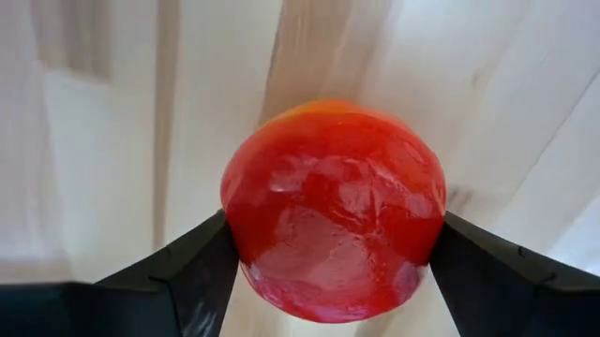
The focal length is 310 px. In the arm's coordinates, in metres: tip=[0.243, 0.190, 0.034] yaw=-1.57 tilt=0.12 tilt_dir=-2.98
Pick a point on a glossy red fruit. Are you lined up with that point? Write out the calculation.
Glossy red fruit: at (334, 190)
Spot straight below the gripper: (334, 222)
Gap right in the picture ≈ -0.003 m
Gap up in the picture ≈ 0.027 m
Picture right, in the arm's axes = (cos(yaw), sin(yaw)) = (cos(-1.57), sin(-1.57)) = (0.001, -1.000)
Picture up, in the arm's axes = (-sin(yaw), cos(yaw)) = (1.000, 0.001)
Move = gap right * picture right + gap up * picture up = -0.003 * (0.001, -1.000) + 0.027 * (1.000, 0.001) = (0.027, 0.003) m
New position = tip + move = (0.243, 0.190) + (0.027, 0.003) = (0.270, 0.193) m
Distance to move = sqrt(0.027^2 + 0.003^2) = 0.027 m
Lined up (within 0.02 m)? 0.027 >= 0.02, so no
